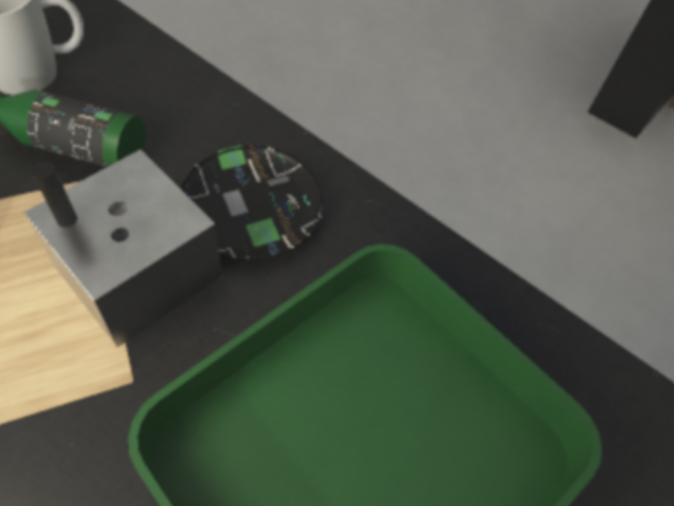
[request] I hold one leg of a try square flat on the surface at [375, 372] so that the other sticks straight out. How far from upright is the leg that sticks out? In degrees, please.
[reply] ~0°
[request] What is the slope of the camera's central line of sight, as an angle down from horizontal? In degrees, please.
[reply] ~55°
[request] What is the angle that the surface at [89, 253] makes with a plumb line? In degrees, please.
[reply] ~90°
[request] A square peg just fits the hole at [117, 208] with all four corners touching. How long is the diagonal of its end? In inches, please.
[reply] ~0.6 inches
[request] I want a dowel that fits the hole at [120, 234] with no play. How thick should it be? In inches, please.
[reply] ~0.6 inches
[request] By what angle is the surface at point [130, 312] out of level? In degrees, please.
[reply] ~90°
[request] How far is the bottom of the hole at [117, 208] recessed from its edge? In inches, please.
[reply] ~0.4 inches
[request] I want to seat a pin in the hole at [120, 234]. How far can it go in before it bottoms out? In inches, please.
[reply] ~0.6 inches
